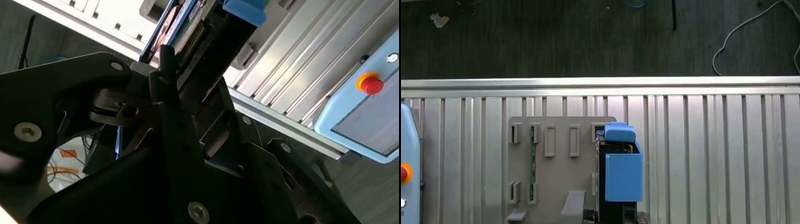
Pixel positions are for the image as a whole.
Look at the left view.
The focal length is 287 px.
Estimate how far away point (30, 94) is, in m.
0.081
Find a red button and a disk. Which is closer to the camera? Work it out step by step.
Red button: pixel (370, 82), depth: about 45.0 cm
Disk: pixel (205, 21), depth: about 13.4 cm
Comparison: 13.4 < 45.0
Closer: disk
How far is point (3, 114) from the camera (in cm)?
7.3
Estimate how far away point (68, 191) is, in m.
0.067
